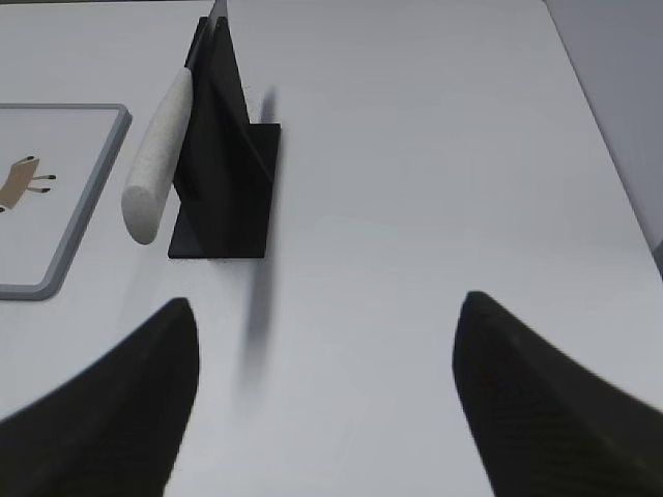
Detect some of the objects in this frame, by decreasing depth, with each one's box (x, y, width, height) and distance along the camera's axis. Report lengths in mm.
- gray tray: [0, 105, 132, 195]; 474 mm
- black stand: [169, 18, 112, 241]; 405 mm

